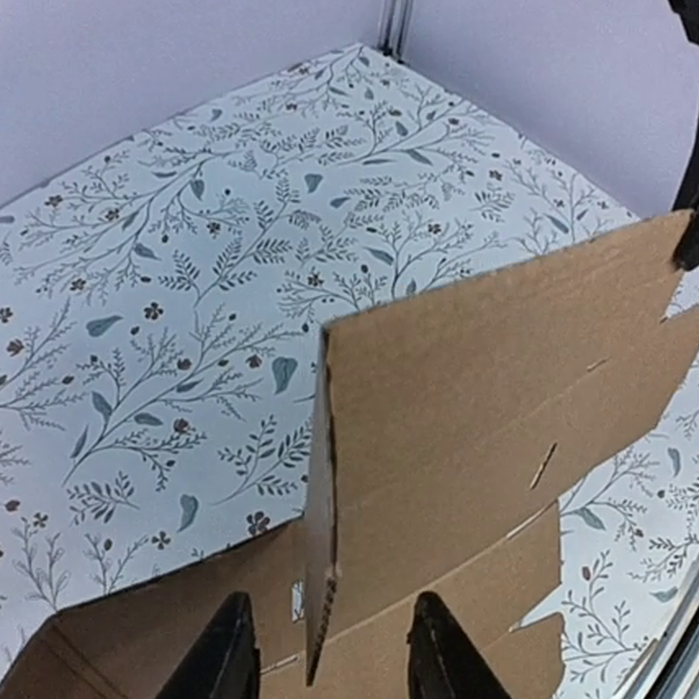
Prompt: Am I, at my fingertips, closer than 3.4 inches to the cardboard at (473, 396)?
Response: Yes.

